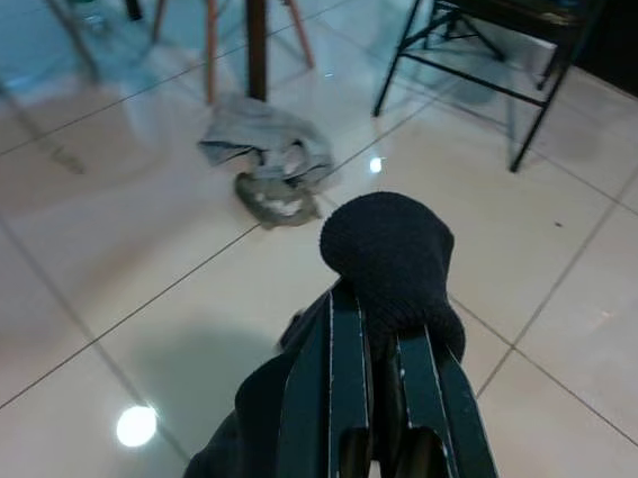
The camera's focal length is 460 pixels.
Assess if the spot at pixel (167,299) is at a larger distance from the camera than the spot at pixel (465,451).
Yes.
Please verify whether the lens is less than 24 inches from the spot at pixel (637,396).
No.
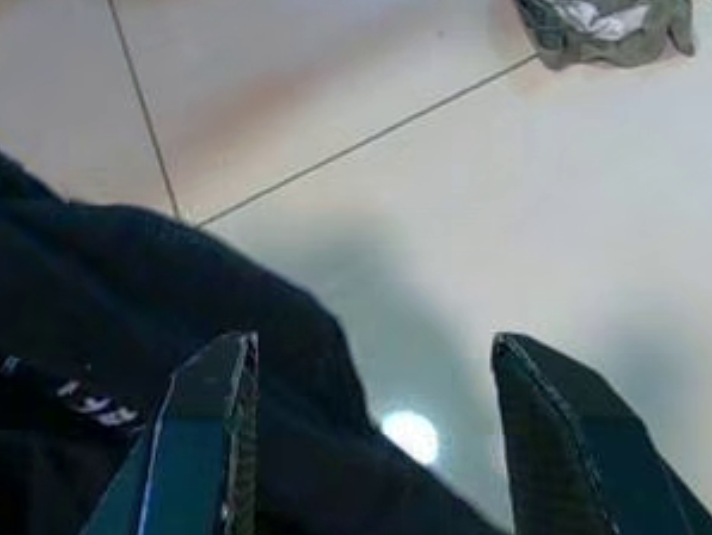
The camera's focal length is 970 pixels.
Assess if the spot at pixel (209,366) is at a larger distance from the camera than the spot at pixel (603,25).
No.
Please verify whether the lens is less than 20 inches from the spot at pixel (569,309).
No.
